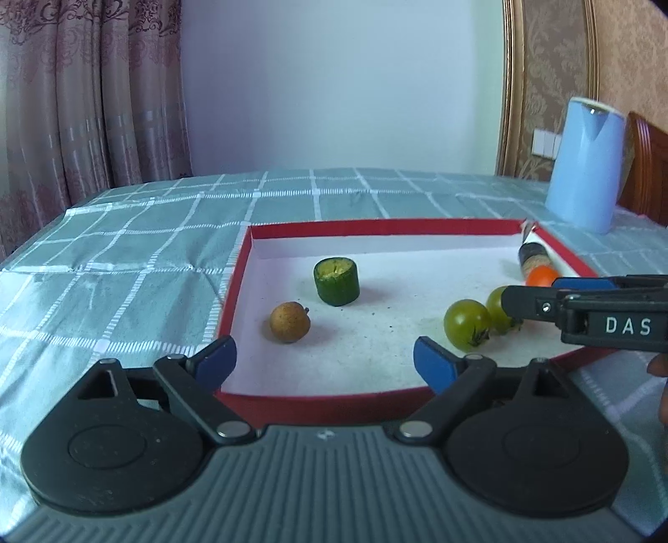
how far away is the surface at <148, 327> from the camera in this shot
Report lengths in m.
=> About 0.207m.
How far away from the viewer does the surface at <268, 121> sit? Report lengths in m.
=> The surface at <268, 121> sits about 1.083m away.
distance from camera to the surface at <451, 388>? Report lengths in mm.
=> The depth is 76mm.
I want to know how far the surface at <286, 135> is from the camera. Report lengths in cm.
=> The surface at <286, 135> sits about 110.1cm away.
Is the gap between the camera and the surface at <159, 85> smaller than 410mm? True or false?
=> false
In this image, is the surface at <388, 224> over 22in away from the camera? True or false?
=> false
